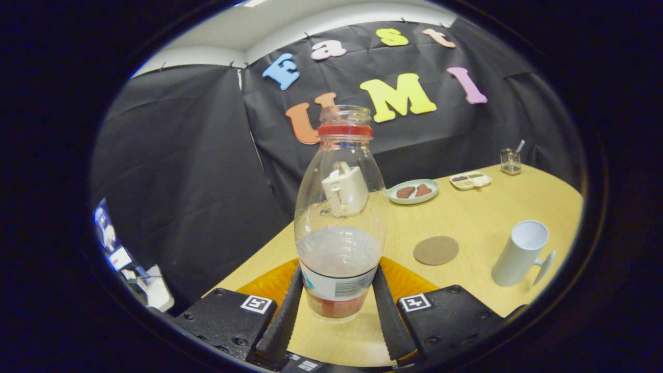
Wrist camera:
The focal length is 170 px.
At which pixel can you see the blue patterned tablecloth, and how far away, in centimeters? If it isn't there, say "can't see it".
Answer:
can't see it
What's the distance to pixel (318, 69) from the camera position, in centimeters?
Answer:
71.8 centimeters.
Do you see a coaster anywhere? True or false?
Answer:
True.
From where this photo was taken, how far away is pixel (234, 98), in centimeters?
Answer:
78.6 centimeters.
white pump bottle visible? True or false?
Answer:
False.
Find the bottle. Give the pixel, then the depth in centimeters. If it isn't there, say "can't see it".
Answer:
(340, 217), 8.7 centimeters
